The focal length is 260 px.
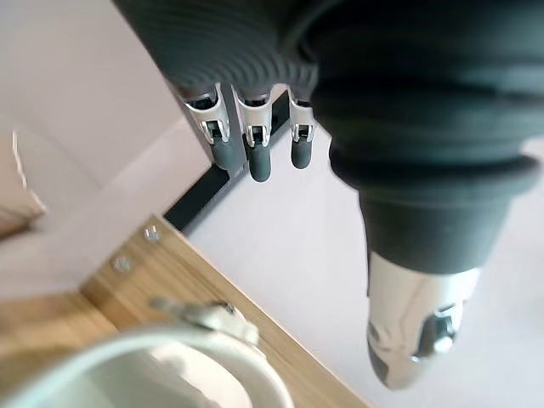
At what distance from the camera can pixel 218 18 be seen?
44mm

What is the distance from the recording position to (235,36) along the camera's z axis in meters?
0.046

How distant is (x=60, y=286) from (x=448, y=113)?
20.3cm

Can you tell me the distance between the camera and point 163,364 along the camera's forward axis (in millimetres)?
117

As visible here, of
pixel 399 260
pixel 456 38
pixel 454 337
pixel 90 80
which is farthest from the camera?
pixel 90 80

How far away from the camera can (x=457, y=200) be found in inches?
1.68

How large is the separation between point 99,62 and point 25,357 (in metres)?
0.147

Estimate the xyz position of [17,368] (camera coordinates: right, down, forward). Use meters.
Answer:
(-0.096, 0.057, 0.091)

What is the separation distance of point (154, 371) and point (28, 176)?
115 millimetres

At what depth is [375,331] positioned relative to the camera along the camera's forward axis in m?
0.074

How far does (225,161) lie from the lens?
15.1 cm

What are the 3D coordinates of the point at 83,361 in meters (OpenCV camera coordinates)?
(-0.059, 0.045, 0.076)

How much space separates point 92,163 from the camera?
155 mm

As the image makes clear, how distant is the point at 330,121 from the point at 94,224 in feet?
0.582

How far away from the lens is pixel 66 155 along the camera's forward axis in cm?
14.1

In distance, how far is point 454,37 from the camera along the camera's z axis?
0.033 meters

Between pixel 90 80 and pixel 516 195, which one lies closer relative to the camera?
pixel 516 195

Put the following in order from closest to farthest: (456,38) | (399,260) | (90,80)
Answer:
(456,38) < (399,260) < (90,80)

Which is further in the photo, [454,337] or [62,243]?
[62,243]

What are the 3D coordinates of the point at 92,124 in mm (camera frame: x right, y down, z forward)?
(-109, -51, 148)

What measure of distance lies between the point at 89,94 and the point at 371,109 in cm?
16.5

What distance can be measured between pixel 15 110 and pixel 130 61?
0.215ft

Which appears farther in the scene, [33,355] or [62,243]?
[62,243]
